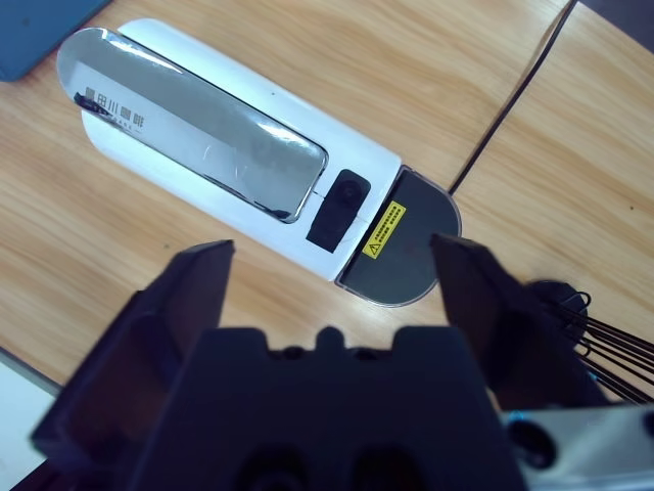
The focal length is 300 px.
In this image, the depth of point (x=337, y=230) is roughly 18.0 cm.
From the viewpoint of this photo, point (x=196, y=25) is 37.2 cm away.
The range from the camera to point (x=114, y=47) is 17.2 cm.
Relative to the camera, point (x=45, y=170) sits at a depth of 40.4 cm.
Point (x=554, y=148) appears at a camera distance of 37.5 cm.
